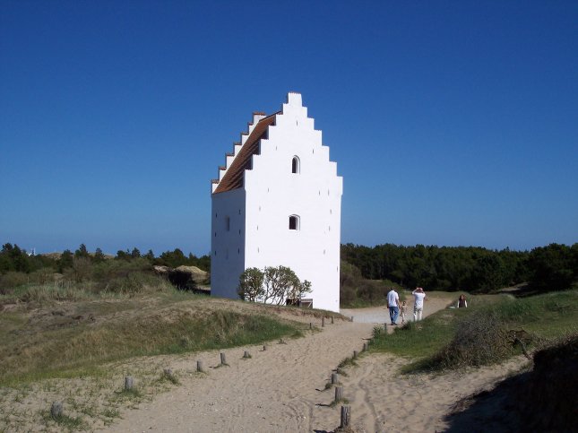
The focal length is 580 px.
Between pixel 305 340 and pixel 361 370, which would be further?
pixel 305 340

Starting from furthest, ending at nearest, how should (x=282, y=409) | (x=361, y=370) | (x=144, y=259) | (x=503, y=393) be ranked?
(x=144, y=259) > (x=361, y=370) > (x=282, y=409) > (x=503, y=393)

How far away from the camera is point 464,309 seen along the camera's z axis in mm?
21562

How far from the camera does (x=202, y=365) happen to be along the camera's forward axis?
1434 cm

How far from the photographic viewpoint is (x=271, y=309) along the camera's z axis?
23062mm

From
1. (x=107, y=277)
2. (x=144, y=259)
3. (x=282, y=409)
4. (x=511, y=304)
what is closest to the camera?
(x=282, y=409)

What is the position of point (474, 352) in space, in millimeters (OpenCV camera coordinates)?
(3756, 2758, 11695)

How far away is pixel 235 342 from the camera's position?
722 inches

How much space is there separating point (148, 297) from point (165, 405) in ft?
45.8

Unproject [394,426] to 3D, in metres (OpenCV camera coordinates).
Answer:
(1.67, 3.31, 9.12)

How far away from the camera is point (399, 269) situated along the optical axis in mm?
48688

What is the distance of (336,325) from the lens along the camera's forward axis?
22.3 metres

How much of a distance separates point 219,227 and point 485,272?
824 inches

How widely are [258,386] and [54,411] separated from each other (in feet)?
15.0

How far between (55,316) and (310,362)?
11.7 m

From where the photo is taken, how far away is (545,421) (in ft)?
24.1

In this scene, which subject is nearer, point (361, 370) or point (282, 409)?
point (282, 409)

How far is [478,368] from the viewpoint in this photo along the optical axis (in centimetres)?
1141

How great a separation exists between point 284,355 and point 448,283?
101ft

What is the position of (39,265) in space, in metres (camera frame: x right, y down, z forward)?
(-20.19, 3.99, 46.81)

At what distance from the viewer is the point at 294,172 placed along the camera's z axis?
2994 cm

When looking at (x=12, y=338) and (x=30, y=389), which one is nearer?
(x=30, y=389)

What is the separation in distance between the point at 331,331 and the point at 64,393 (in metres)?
11.1
